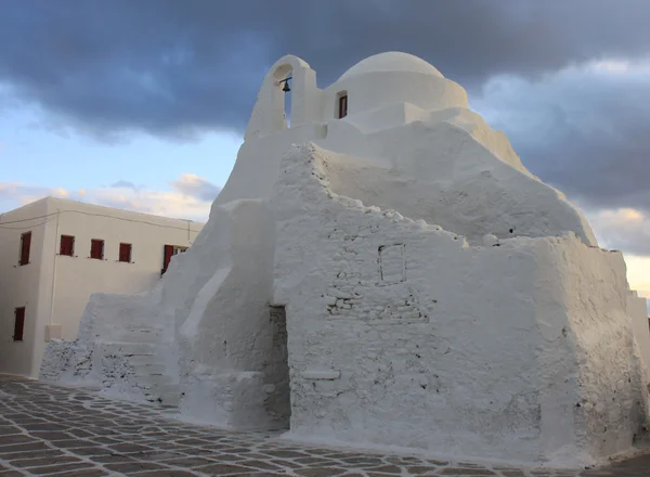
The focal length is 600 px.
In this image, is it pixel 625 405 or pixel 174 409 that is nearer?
pixel 625 405

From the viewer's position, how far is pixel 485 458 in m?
6.53

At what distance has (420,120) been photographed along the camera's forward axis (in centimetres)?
1066

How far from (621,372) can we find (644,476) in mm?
1763

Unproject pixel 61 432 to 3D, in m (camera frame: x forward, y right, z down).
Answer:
(7.93, -3.50, 2.56)

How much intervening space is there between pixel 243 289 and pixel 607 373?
5.65m

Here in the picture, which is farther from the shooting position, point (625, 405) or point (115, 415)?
point (115, 415)

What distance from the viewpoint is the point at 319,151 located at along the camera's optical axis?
30.8 feet

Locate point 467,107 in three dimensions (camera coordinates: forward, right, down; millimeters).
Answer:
(12641, 3010, -2758)

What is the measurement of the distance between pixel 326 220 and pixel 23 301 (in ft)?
42.7

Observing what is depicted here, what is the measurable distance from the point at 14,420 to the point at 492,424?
6844 mm

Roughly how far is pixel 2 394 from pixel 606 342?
11176 millimetres

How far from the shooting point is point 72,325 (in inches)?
690

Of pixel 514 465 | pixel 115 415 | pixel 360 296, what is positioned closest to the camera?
pixel 514 465

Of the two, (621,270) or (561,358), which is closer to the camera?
(561,358)

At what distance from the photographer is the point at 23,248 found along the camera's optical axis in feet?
60.3

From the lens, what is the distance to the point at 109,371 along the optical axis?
1215 centimetres

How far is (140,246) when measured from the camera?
19.6m

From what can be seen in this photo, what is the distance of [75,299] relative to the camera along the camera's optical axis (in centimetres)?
1775

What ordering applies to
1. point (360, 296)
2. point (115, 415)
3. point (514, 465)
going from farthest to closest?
point (115, 415), point (360, 296), point (514, 465)

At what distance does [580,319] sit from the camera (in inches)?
271

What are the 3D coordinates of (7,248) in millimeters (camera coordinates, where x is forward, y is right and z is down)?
(19156, -10180, 330)

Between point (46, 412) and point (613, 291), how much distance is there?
8774mm
